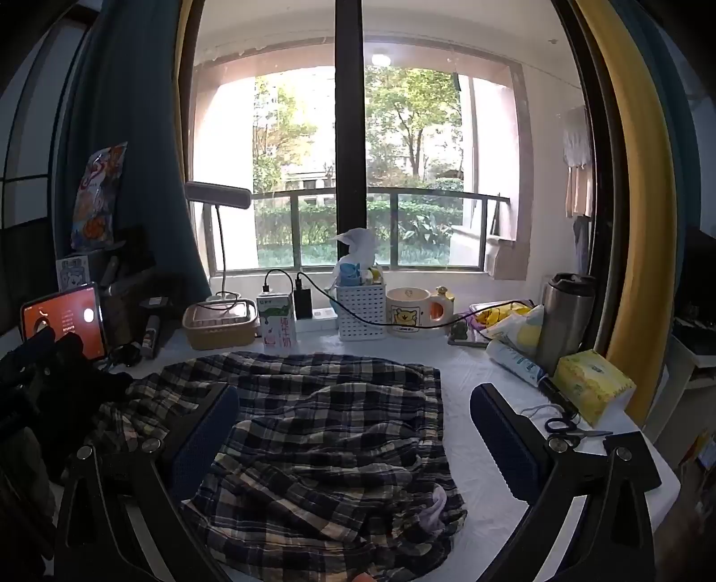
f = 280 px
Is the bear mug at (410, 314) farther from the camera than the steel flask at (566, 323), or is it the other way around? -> Comparing the bear mug at (410, 314) with the steel flask at (566, 323), the object at greater depth is the bear mug.
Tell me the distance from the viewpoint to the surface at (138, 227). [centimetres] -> The surface at (138, 227) appears at a camera distance of 55.6 centimeters.
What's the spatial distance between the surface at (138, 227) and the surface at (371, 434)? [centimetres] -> The surface at (138, 227) and the surface at (371, 434) sit about 75.9 centimeters from each other.
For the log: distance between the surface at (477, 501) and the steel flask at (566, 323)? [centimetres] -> The distance of the surface at (477, 501) from the steel flask at (566, 323) is about 29.7 centimeters.
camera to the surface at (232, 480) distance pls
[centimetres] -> The surface at (232, 480) appears at a camera distance of 20.7 centimeters.
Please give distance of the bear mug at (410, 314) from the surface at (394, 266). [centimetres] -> The bear mug at (410, 314) and the surface at (394, 266) sit about 167.2 centimeters from each other.
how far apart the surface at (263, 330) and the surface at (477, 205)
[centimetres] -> Going straight from the surface at (263, 330) to the surface at (477, 205) covers 212.0 centimeters.
